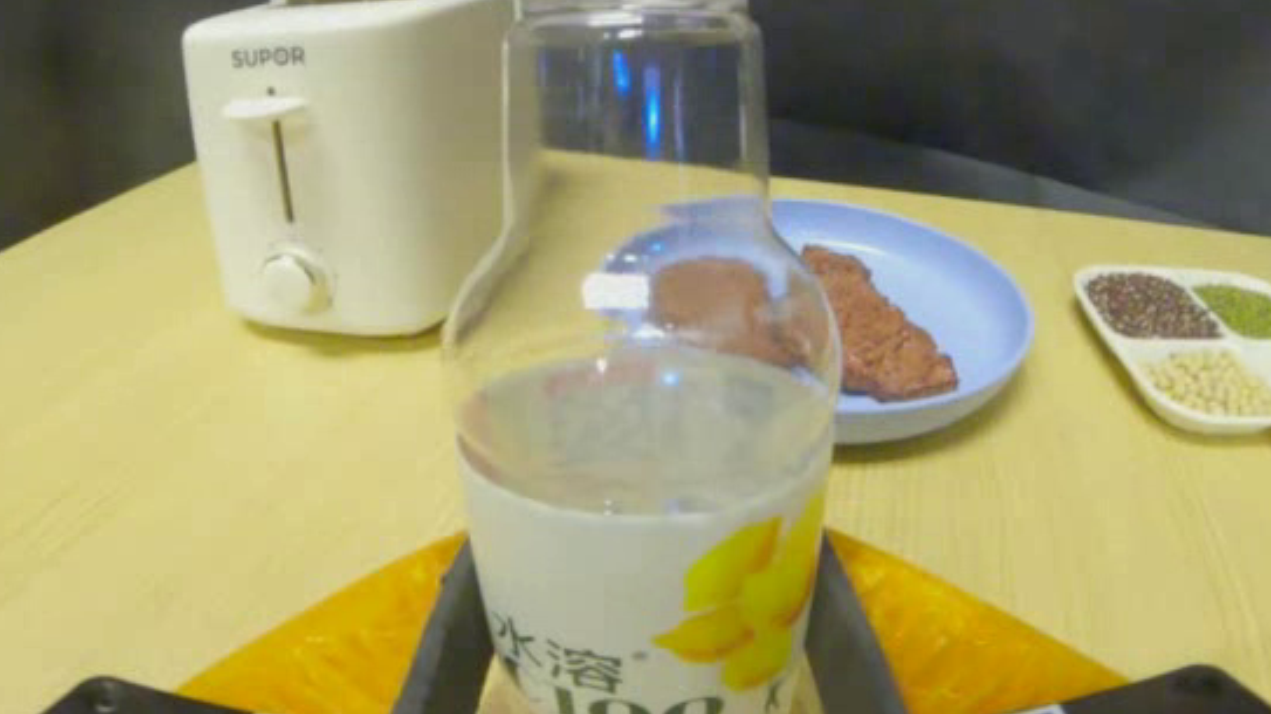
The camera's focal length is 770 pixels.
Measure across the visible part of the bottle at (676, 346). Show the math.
Actual size ≈ 5.4 cm
Edge pixels: (448, 375), (834, 326)
Apparent size = √((834 − 448)² + (375 − 326)²) = 389 px
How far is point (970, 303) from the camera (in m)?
0.349
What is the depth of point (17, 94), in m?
0.530
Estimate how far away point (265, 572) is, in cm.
20.4
